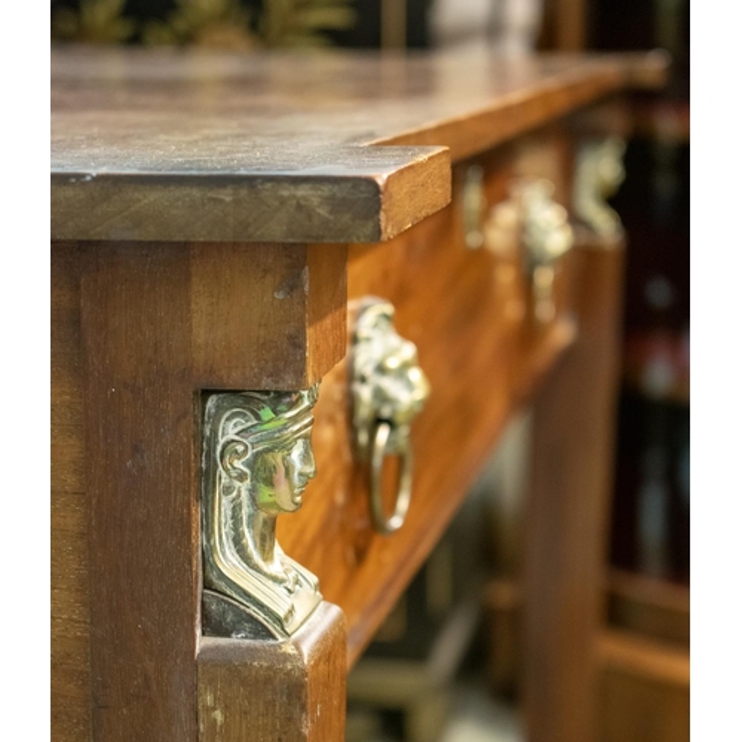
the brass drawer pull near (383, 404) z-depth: 81 centimetres
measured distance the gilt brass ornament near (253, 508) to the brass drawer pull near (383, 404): 16 centimetres
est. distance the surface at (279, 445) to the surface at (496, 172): 56 centimetres
